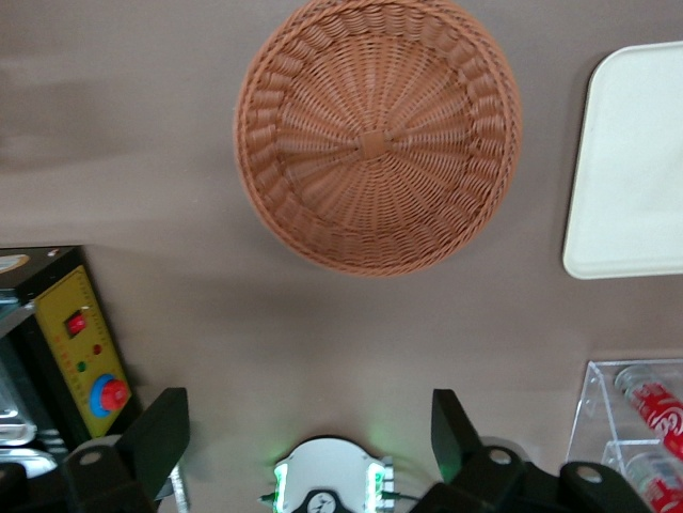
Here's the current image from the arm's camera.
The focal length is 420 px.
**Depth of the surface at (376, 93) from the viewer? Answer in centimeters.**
About 43.9 centimeters.

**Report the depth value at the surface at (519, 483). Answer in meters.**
About 0.096 meters.

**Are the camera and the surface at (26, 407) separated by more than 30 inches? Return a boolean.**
False

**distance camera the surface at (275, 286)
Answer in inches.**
About 22.3 inches.

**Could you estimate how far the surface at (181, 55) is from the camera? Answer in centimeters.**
About 44.3 centimeters.

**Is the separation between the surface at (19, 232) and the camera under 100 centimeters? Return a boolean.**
True

